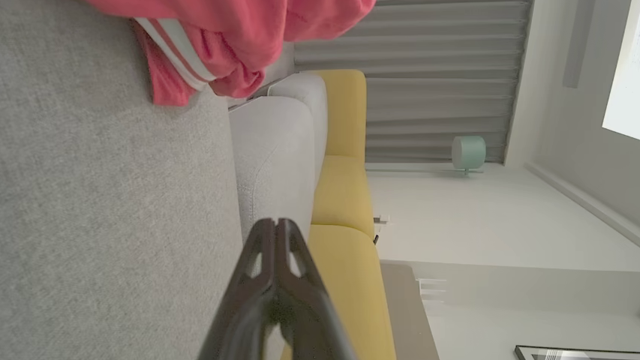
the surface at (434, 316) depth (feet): 7
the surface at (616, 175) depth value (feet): 9
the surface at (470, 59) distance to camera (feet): 12
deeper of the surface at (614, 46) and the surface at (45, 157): surface at (614, 46)
